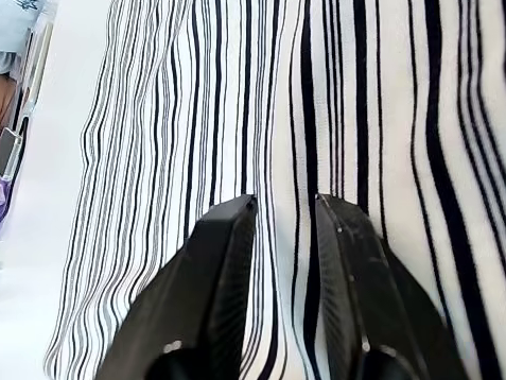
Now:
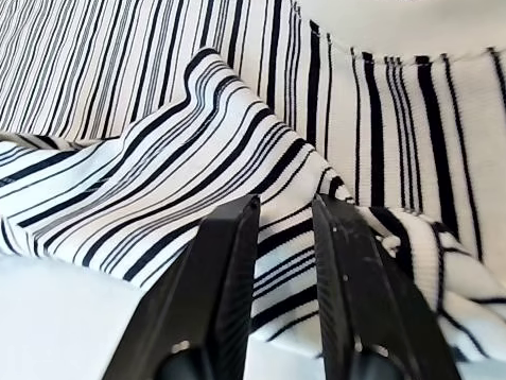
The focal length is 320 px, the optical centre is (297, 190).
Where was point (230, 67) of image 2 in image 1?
moved
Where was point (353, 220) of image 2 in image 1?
on the gripper
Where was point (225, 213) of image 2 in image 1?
on the gripper
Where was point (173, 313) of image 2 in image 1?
on the gripper
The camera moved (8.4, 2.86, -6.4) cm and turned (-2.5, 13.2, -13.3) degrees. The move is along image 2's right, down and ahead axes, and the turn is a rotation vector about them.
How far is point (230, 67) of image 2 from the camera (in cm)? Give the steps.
Match in image 1: it moved, so can't triangulate
Estimated depth ≈ 14.6 cm
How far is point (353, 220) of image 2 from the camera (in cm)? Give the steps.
Match in image 1: it moves with the camera, so can't triangulate
Estimated depth ≈ 8.1 cm
